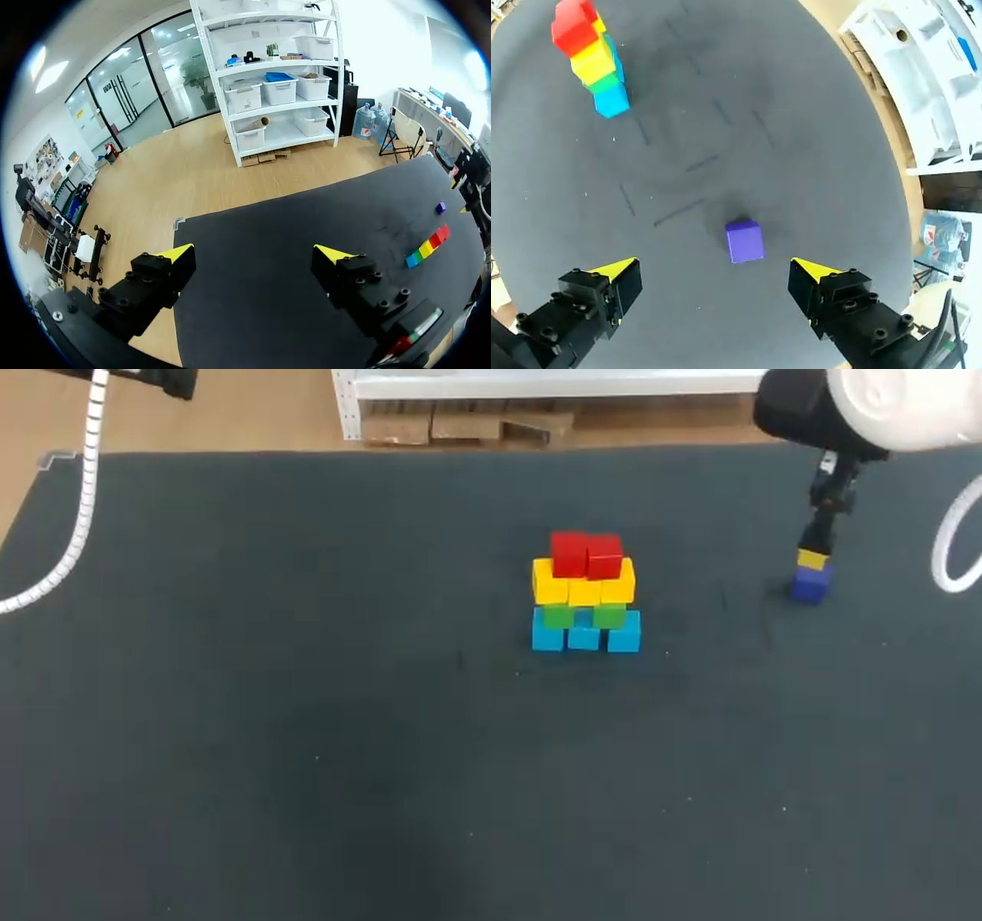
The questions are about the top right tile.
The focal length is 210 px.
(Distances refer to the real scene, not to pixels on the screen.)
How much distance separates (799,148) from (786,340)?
0.801 ft

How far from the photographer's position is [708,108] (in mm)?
206

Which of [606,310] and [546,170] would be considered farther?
[546,170]

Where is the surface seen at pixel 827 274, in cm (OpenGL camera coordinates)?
(4.3, -4.1, -8.3)

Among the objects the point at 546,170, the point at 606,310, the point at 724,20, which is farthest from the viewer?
the point at 724,20

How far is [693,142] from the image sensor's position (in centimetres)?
20.3

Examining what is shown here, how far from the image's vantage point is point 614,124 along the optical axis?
19.2cm

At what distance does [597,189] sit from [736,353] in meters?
0.264

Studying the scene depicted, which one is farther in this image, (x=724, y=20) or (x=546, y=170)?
(x=724, y=20)

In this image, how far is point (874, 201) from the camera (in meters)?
0.231

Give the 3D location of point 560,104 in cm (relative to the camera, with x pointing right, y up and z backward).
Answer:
(-22.7, 10.7, -18.1)

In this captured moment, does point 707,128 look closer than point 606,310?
No

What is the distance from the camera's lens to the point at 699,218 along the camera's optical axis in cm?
20.1

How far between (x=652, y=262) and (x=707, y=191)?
0.097 metres

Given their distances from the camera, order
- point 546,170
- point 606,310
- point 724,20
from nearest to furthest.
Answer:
point 606,310
point 546,170
point 724,20

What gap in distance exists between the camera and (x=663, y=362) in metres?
0.188

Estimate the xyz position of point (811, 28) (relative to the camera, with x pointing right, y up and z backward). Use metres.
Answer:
(0.116, 0.231, -0.228)

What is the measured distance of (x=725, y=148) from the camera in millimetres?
207

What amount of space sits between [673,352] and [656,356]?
0.090 ft

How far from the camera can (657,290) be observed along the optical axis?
0.632ft

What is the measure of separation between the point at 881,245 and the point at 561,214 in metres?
0.423

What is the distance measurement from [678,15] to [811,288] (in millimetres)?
326

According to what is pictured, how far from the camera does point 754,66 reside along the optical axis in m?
0.215
